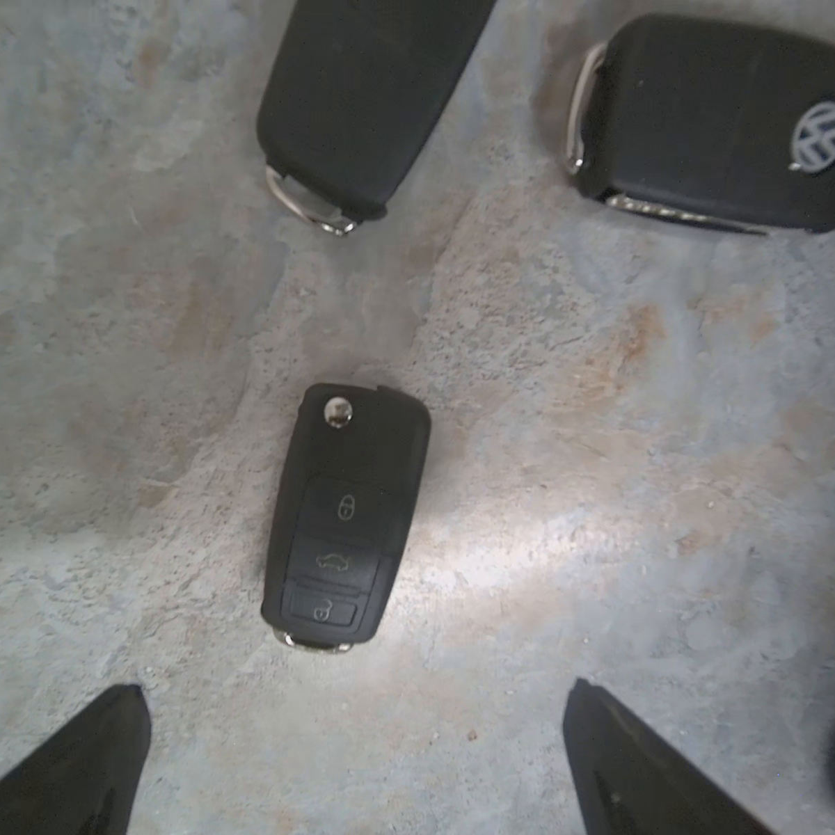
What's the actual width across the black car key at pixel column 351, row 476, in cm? 3.1
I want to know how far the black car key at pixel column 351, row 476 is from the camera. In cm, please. 10.8
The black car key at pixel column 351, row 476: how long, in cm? 6.5
